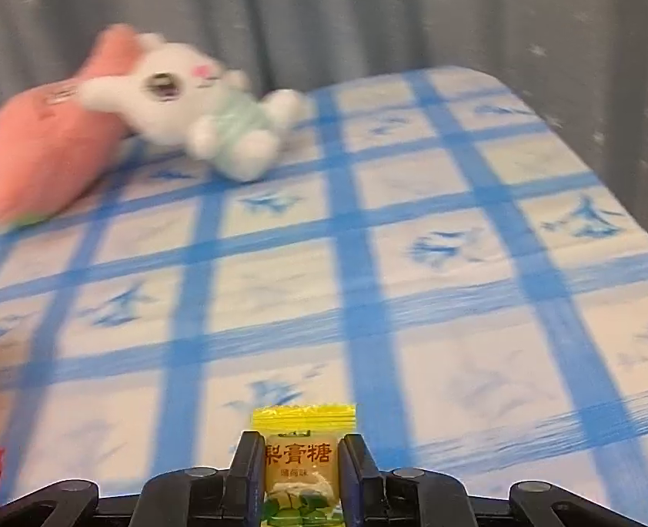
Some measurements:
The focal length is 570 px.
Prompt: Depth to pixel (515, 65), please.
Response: 778 mm

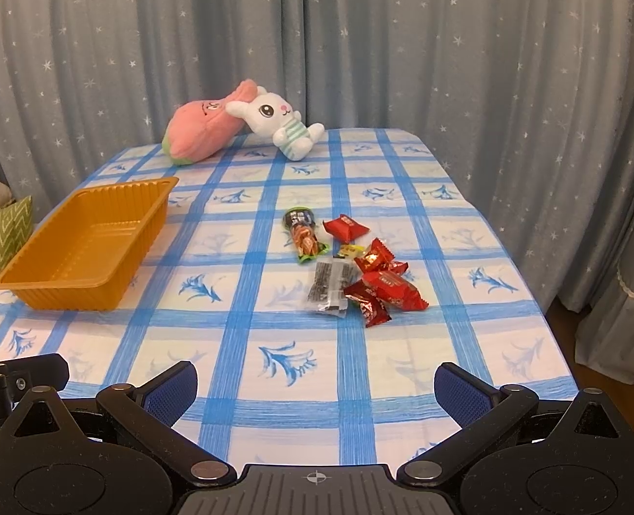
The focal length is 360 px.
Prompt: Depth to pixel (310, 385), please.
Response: 317 mm

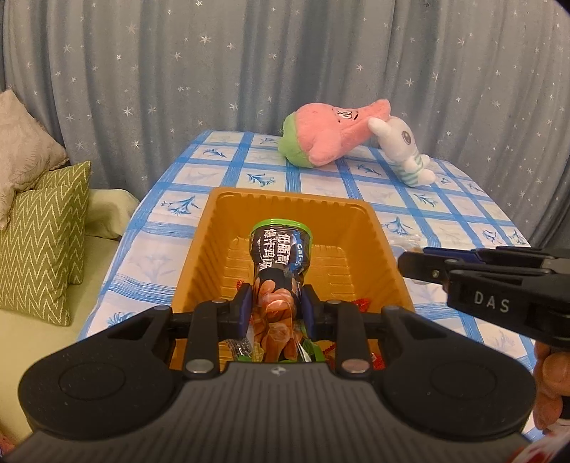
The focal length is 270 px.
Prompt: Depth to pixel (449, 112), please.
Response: 697 mm

